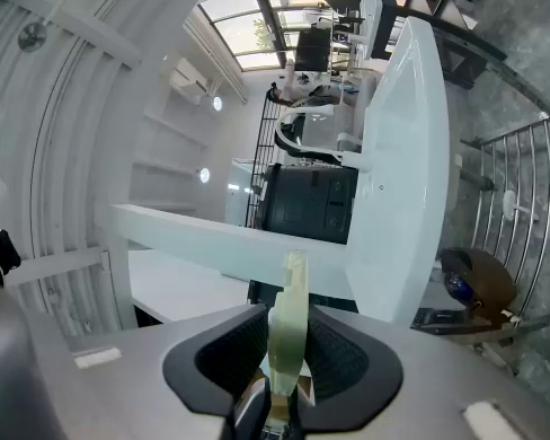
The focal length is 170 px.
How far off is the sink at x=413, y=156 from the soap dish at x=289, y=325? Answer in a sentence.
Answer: A straight line from the soap dish at x=289, y=325 to the sink at x=413, y=156 would be 643 millimetres long.
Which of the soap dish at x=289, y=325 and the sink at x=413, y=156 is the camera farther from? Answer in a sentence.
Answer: Of the soap dish at x=289, y=325 and the sink at x=413, y=156, the one sitting further away is the sink.
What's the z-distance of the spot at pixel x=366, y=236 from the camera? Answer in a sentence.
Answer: From where the picture was taken, the spot at pixel x=366, y=236 is about 544 millimetres away.
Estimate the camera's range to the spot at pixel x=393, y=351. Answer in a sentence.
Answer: The spot at pixel x=393, y=351 sits 48 millimetres from the camera.
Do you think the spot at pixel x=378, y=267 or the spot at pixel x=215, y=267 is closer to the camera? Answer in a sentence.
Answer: Between the spot at pixel x=378, y=267 and the spot at pixel x=215, y=267, the one that comes first in depth is the spot at pixel x=378, y=267.
